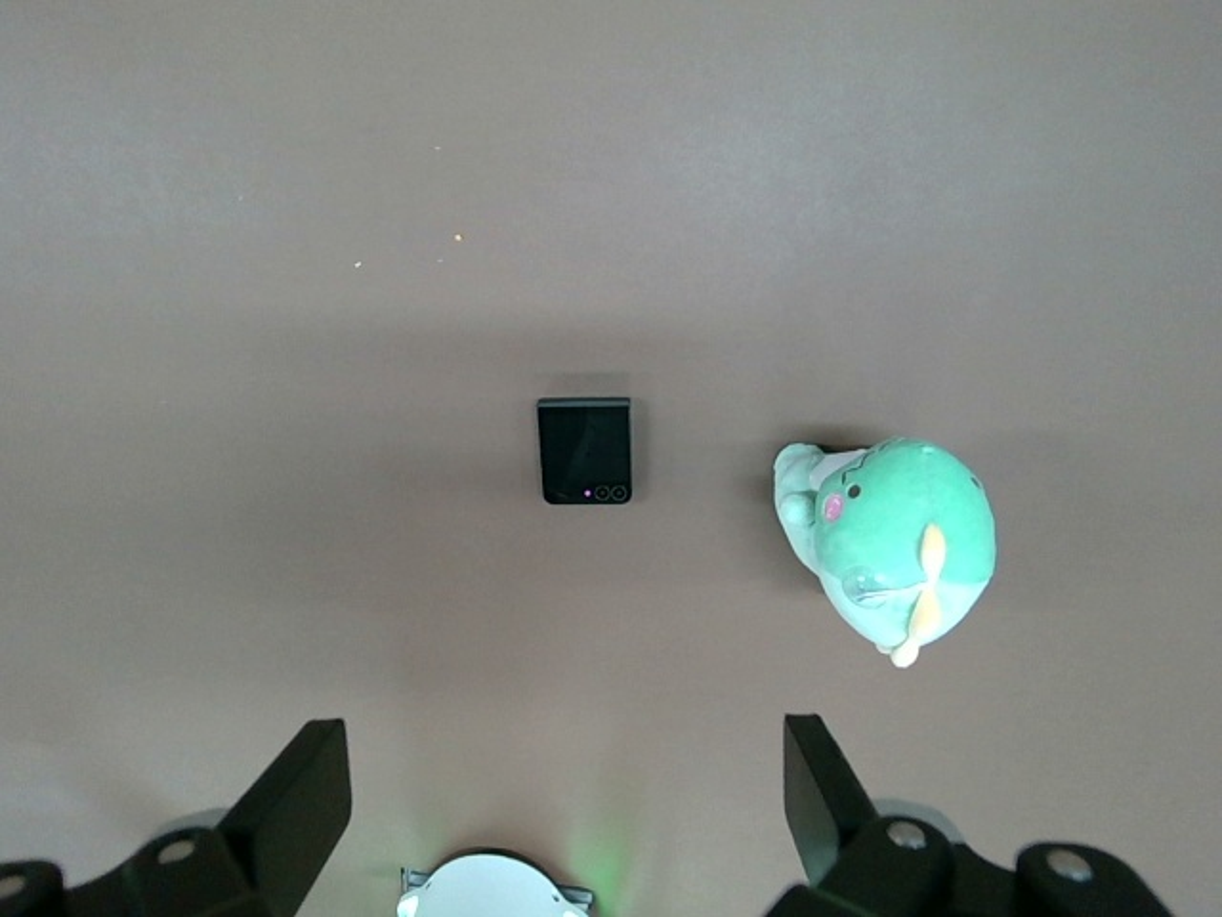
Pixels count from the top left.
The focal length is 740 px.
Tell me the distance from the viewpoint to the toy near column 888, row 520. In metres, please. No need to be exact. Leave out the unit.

0.41

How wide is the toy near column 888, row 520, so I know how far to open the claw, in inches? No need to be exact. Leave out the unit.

4

